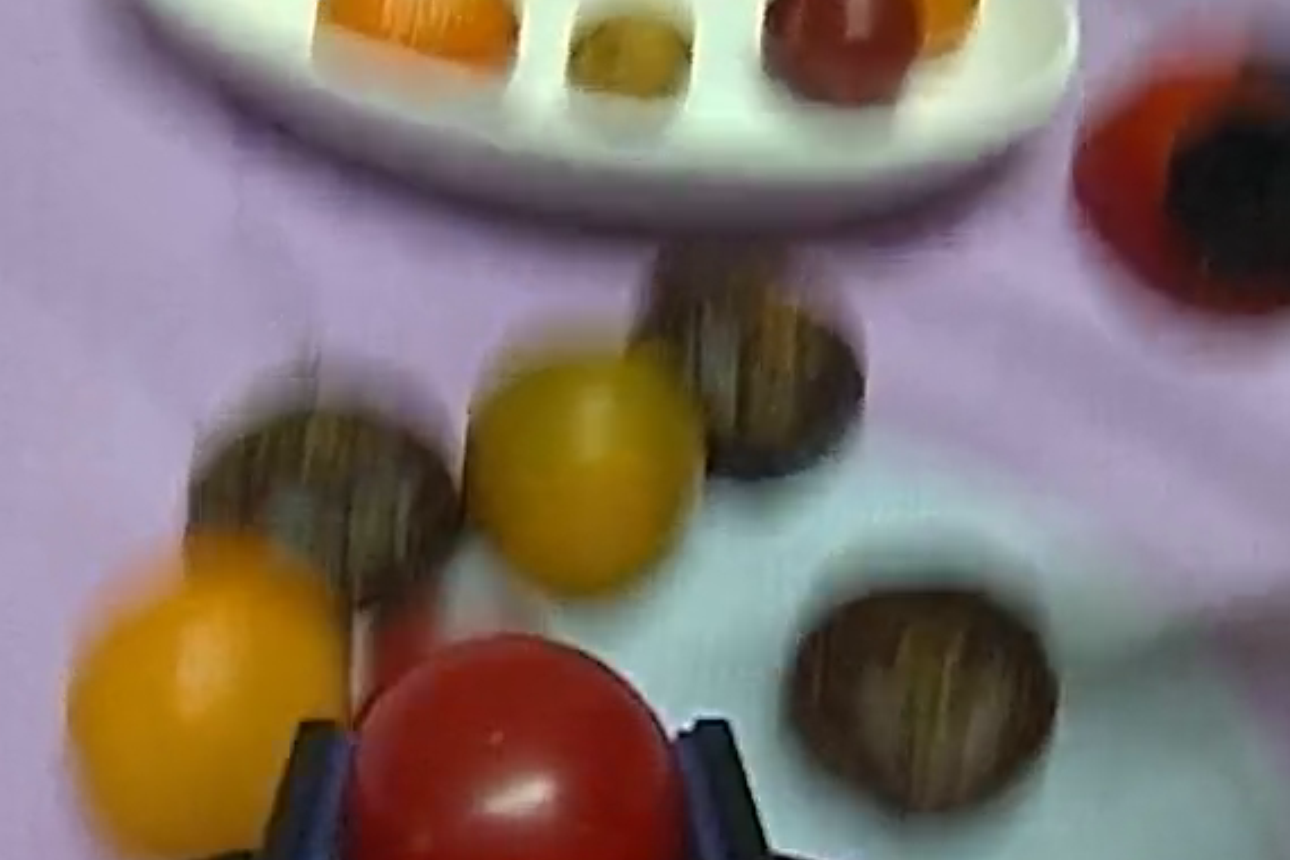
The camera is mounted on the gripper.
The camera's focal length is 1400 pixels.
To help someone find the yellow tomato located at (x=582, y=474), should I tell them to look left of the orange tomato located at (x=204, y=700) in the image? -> No.
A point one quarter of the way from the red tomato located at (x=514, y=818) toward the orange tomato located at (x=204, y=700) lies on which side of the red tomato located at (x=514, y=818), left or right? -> Left.
